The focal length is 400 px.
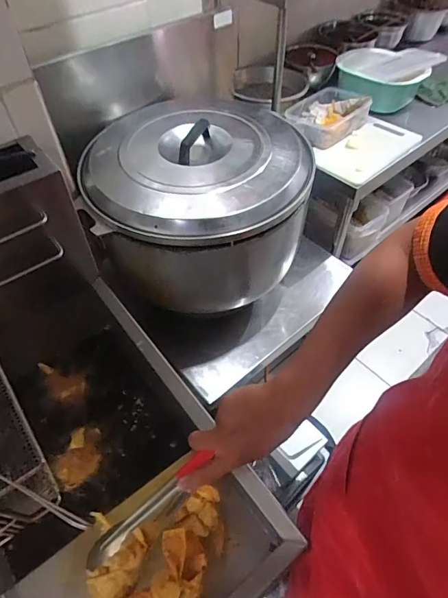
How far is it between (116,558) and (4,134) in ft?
2.319

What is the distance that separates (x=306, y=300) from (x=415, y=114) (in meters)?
0.721

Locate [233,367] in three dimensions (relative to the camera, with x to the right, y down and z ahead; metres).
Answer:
(0.024, 0.177, 1.030)

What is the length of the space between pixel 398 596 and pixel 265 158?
0.739 m

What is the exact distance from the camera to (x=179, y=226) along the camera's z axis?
756 millimetres

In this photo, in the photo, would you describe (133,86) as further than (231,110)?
Yes

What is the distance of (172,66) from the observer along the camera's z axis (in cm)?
127.8

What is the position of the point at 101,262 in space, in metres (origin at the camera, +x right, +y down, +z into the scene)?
(-0.258, -0.076, 0.844)

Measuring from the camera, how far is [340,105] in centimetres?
124.5

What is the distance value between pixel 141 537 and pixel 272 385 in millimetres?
315

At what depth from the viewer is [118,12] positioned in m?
1.003

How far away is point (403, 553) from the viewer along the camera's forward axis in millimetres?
301

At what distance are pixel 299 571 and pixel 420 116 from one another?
132.2cm

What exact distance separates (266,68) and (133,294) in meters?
0.984

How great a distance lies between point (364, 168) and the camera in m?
1.082

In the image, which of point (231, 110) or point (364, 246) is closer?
point (231, 110)

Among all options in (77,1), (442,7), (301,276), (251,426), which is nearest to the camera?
(251,426)

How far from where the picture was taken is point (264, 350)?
106.4cm

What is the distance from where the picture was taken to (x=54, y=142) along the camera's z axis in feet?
2.554

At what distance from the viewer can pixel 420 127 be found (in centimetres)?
125.9

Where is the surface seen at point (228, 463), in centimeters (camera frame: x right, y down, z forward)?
(0.5, 18.7, 45.8)

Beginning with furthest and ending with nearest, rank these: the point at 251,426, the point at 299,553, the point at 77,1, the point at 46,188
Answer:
the point at 77,1 → the point at 46,188 → the point at 299,553 → the point at 251,426

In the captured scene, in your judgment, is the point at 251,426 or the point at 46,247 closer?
the point at 251,426
